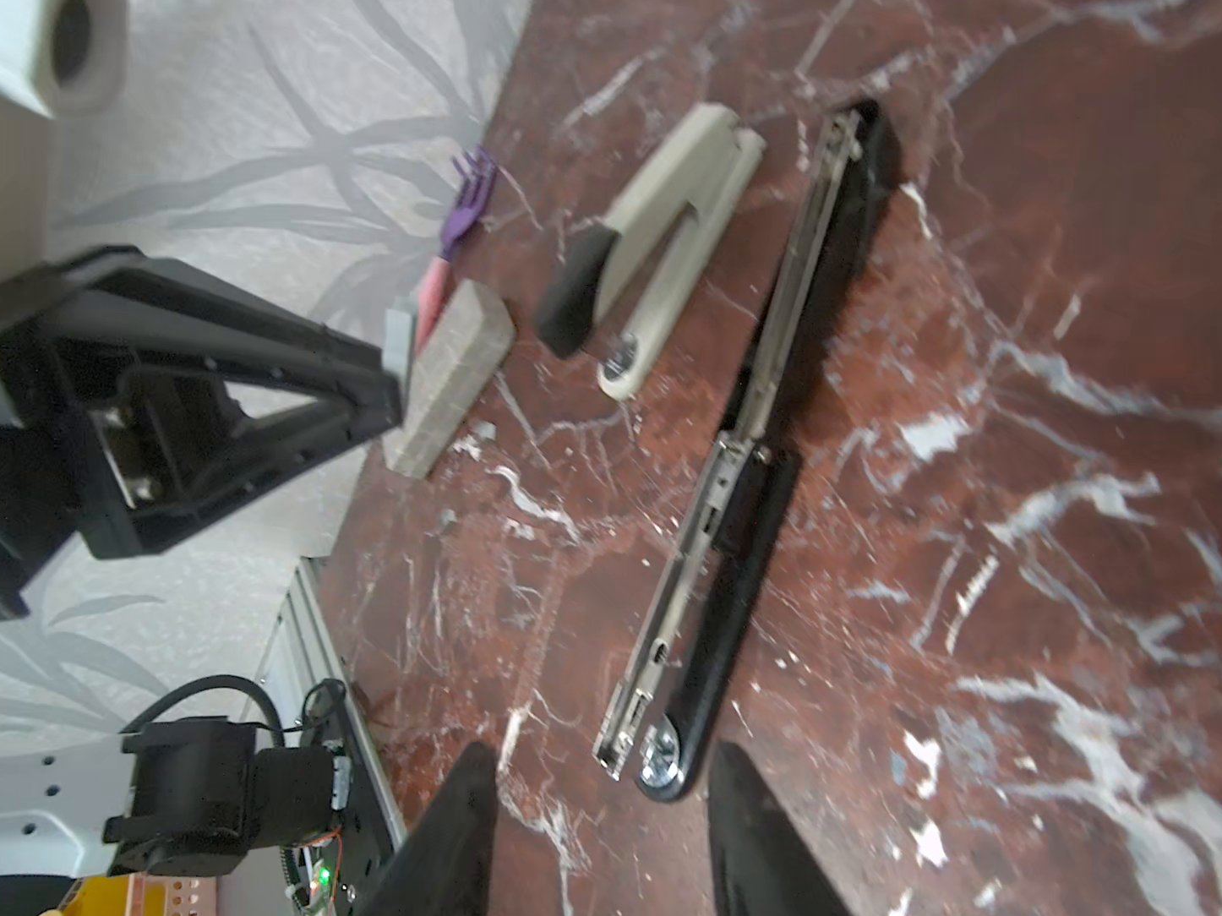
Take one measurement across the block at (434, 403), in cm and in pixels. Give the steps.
Real span ≈ 16.6 cm
Edge pixels: (396, 471), (496, 295)
Span in pixels = √((496 - 396)² + (471 - 295)²) = 202 px
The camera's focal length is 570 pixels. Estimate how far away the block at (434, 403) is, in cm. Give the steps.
Depth = focal length × real span / span in pixels = 570 × 16.6 / 202 = 46.8 cm
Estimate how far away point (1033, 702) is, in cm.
16.8
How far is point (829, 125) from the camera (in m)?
0.24
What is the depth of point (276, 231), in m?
0.61
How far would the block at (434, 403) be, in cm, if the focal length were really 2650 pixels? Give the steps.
Depth = focal length × real span / span in pixels = 2650 × 16.6 / 202 = 217.8 cm
